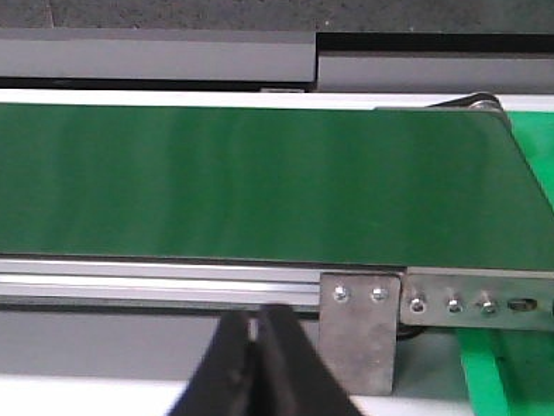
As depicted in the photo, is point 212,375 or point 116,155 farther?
point 116,155

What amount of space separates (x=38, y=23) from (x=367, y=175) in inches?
14.23

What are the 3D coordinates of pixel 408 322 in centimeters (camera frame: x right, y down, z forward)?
(5.6, 4.9, 30.0)

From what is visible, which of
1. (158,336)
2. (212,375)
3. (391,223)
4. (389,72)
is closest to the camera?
(212,375)

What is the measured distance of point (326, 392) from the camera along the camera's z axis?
0.284 feet

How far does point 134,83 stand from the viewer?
0.62m

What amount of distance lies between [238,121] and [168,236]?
0.12 meters

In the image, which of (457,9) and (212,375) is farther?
(457,9)

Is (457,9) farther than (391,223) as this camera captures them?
Yes

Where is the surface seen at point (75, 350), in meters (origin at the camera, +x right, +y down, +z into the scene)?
(-0.103, 0.072, 0.354)

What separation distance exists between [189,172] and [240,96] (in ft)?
0.86

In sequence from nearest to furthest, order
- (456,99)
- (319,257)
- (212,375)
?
(212,375), (319,257), (456,99)

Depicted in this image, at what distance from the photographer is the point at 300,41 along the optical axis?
0.59 meters

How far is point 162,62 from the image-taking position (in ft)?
2.00

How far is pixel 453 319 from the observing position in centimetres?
29.5

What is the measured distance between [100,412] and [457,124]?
24.6 centimetres

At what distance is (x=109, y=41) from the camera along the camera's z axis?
1.968 ft

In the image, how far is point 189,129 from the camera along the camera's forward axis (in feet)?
1.31

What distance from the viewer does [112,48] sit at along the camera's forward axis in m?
0.60

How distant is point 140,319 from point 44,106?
15.0 centimetres

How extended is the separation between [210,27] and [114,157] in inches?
9.39

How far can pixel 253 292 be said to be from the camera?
0.30 metres

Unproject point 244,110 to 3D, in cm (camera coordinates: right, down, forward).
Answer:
(-2.0, -5.9, 41.7)
